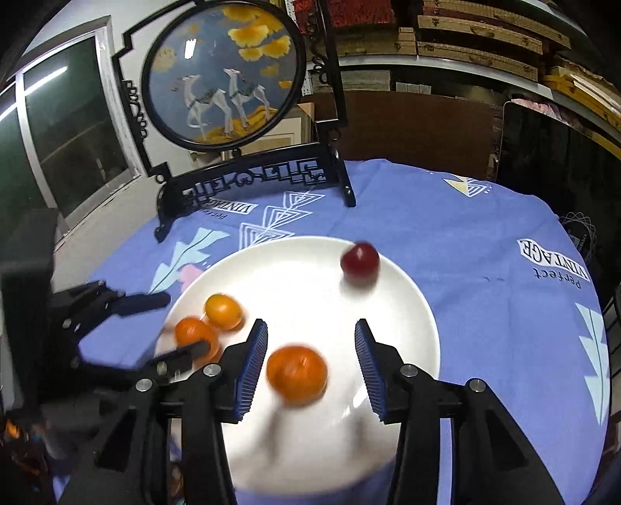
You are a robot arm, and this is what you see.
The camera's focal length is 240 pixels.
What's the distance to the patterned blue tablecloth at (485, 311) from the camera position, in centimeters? 19.7 centimeters or so.
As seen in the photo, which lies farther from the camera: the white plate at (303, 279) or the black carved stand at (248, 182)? The black carved stand, by depth.
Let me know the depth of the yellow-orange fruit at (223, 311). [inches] The yellow-orange fruit at (223, 311) sits about 8.3 inches away.
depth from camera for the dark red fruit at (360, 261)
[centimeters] Looks like 22.4 centimeters.
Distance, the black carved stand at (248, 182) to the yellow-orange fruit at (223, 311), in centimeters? 29.7 centimeters or so.
